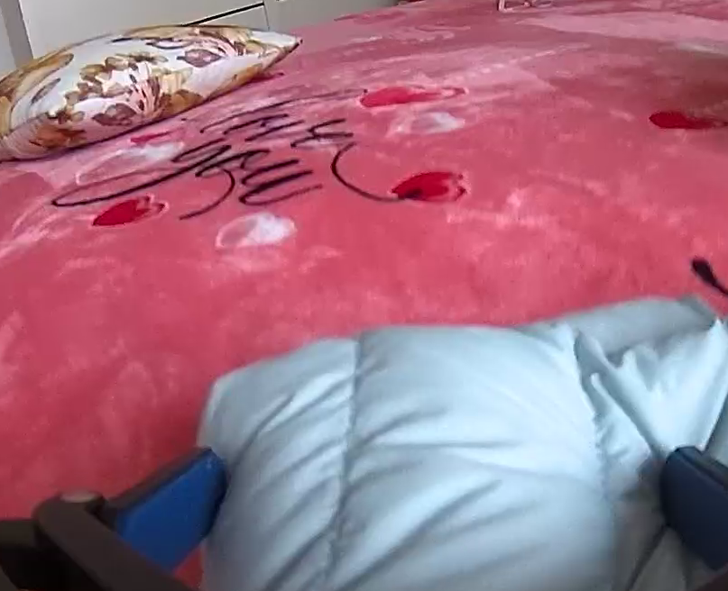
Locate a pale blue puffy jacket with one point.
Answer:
(450, 451)

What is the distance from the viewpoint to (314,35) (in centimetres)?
110.2

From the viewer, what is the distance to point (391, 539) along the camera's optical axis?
4.63 inches

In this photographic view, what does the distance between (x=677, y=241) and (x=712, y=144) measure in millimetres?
132

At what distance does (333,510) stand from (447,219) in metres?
0.224

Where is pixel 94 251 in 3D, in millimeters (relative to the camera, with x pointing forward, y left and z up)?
(376, 161, 26)

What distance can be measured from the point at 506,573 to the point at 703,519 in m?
0.037

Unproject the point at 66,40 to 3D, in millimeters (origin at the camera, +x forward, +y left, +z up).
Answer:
(1719, 884, 733)

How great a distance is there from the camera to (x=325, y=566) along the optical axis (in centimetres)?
11.6

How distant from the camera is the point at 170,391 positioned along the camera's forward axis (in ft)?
0.793

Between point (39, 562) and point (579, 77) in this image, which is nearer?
point (39, 562)

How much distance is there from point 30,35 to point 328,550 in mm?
1980

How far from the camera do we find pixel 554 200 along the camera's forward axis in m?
0.327

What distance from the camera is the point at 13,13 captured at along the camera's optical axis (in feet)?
5.486

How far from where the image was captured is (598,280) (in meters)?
0.258

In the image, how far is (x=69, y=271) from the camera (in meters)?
0.359

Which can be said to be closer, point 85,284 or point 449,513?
point 449,513

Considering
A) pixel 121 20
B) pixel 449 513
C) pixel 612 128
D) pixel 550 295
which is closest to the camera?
pixel 449 513

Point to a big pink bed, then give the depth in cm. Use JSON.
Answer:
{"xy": [450, 170], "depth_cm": 38.3}
